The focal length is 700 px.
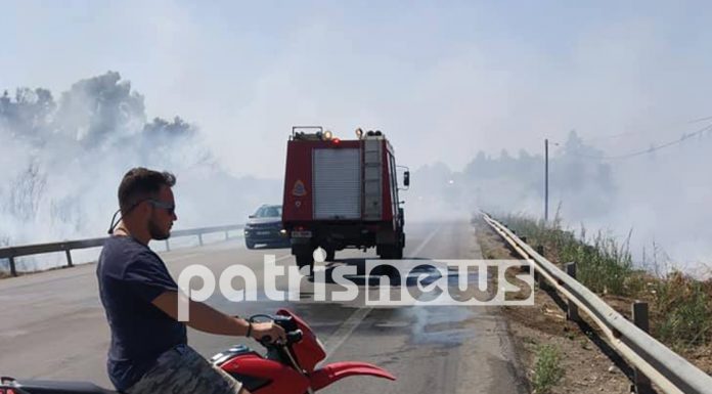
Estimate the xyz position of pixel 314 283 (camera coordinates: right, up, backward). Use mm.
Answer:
(-813, -1706, -13758)

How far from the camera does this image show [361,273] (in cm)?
1544

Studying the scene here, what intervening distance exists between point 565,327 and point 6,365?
6475 mm

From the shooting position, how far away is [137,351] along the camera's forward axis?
114 inches

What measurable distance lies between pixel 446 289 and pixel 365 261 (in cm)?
576

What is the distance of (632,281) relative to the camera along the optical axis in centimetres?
1148

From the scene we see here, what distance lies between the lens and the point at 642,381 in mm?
5508

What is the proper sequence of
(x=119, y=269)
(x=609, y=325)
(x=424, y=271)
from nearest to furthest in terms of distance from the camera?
(x=119, y=269), (x=609, y=325), (x=424, y=271)

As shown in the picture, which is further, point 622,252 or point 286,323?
point 622,252

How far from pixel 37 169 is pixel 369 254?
138 ft

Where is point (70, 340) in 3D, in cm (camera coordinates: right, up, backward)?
(-355, -178, -871)

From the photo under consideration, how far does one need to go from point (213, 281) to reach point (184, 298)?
11.7 meters

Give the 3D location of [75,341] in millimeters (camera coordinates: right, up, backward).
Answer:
(-3461, -1778, -8641)

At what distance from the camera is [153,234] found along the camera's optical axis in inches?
121

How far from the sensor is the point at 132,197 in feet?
9.84

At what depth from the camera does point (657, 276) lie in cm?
1155

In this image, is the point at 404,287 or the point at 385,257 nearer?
the point at 404,287

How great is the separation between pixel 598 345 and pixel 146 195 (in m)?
6.27

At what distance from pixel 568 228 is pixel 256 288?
37.6 ft

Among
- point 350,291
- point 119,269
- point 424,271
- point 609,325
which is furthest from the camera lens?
point 424,271

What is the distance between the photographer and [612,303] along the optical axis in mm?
10344

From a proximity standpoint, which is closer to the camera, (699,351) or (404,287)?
(699,351)

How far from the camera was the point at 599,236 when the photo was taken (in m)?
14.4
